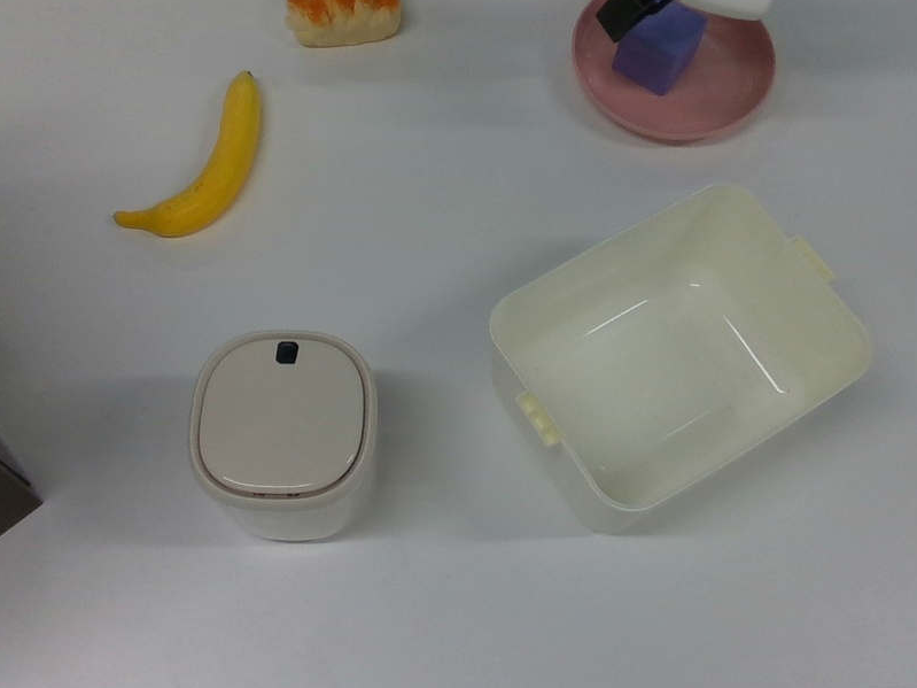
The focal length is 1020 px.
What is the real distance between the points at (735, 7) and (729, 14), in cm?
0.9
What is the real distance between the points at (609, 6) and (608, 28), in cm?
2.4
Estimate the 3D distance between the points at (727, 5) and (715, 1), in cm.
0.9
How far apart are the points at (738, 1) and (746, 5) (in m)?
0.007
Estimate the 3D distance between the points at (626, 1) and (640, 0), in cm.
1.5
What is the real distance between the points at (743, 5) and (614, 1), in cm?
13.7
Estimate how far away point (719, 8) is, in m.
0.76
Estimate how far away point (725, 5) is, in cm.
75.6
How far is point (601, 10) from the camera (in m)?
0.88
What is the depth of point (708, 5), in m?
0.76
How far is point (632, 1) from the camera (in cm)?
84.6
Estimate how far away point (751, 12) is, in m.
0.76
